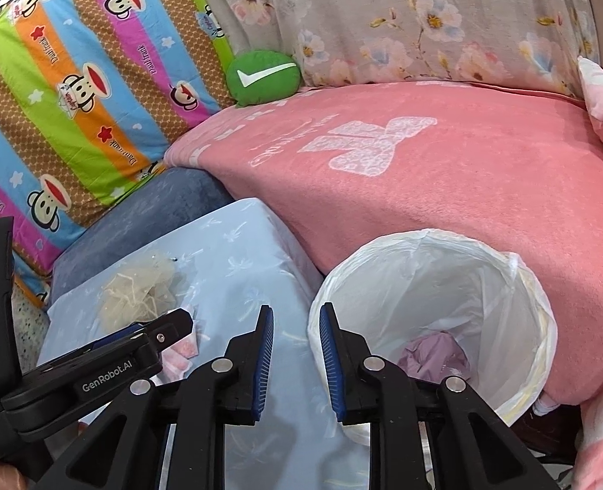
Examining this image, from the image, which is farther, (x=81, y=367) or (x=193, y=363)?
(x=193, y=363)

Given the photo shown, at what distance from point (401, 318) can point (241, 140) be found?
2.052ft

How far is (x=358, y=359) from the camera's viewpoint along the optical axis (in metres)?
0.084

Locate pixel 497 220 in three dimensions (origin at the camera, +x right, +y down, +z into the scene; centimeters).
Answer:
(22.8, -2.9, 25.2)

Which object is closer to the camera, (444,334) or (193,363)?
(193,363)

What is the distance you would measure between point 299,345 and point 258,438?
106 millimetres

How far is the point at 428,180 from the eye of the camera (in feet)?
1.130

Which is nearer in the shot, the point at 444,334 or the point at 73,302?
the point at 444,334

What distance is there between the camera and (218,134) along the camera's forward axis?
2.942 ft

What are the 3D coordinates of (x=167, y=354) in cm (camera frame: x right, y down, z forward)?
(-16.4, 13.4, 28.0)

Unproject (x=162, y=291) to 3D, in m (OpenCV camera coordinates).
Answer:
(-0.202, 0.067, 0.351)

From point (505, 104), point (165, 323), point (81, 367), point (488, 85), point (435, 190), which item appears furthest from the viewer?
point (488, 85)

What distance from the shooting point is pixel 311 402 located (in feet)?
0.708

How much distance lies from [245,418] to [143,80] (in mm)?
1206

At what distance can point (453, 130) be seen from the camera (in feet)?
1.410

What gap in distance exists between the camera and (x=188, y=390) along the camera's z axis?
2.53 inches

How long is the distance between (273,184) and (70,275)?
2.278 ft

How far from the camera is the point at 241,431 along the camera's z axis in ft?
0.684

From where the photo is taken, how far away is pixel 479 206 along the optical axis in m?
0.277

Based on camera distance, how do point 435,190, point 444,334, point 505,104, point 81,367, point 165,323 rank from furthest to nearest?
point 505,104, point 444,334, point 435,190, point 165,323, point 81,367

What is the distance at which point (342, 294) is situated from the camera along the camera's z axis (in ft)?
0.999

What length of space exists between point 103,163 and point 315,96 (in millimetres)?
869

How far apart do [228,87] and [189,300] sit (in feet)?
3.793
